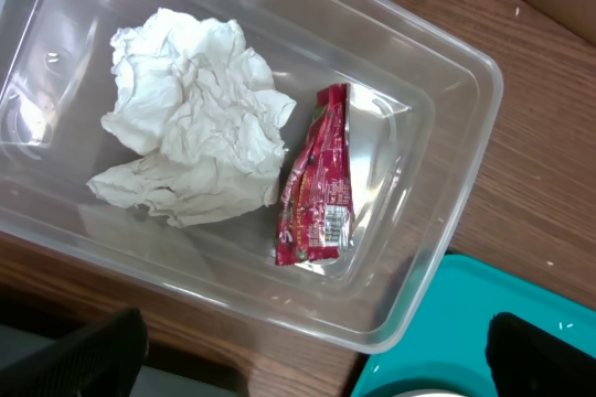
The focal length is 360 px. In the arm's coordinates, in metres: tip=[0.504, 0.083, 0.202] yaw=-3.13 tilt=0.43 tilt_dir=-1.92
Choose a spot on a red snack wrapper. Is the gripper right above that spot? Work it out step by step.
Red snack wrapper: pixel (315, 220)
Spot straight below the gripper: (278, 233)
Error right in the picture ≈ 0.027 m
Error up in the picture ≈ 0.010 m
Picture right, in the arm's axes = (cos(yaw), sin(yaw)) = (cos(-3.13), sin(-3.13)) = (-1.000, -0.012)
Picture up, in the arm's axes = (-sin(yaw), cos(yaw)) = (0.012, -1.000)
Move = error right * picture right + error up * picture up = 0.027 * (-1.000, -0.012) + 0.010 * (0.012, -1.000) = (-0.027, -0.010) m
New position = tip + move = (0.504, 0.083) + (-0.027, -0.010) = (0.477, 0.073) m
Distance to move = sqrt((-0.027)^2 + (-0.010)^2) = 0.029 m
Lined up (within 0.02 m)? 0.029 >= 0.02, so no
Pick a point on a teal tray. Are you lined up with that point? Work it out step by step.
Teal tray: pixel (435, 360)
Spot straight below the gripper: (278, 233)
Error right in the picture ≈ 0.145 m
Error up in the picture ≈ -0.124 m
Picture right, in the arm's axes = (cos(yaw), sin(yaw)) = (cos(-3.13), sin(-3.13)) = (-1.000, -0.012)
Picture up, in the arm's axes = (-sin(yaw), cos(yaw)) = (0.012, -1.000)
Move = error right * picture right + error up * picture up = 0.145 * (-1.000, -0.012) + (-0.124) * (0.012, -1.000) = (-0.146, 0.122) m
New position = tip + move = (0.504, 0.083) + (-0.146, 0.122) = (0.358, 0.205) m
Distance to move = sqrt((-0.146)^2 + 0.122^2) = 0.190 m
Lined up (within 0.02 m)? 0.190 >= 0.02, so no
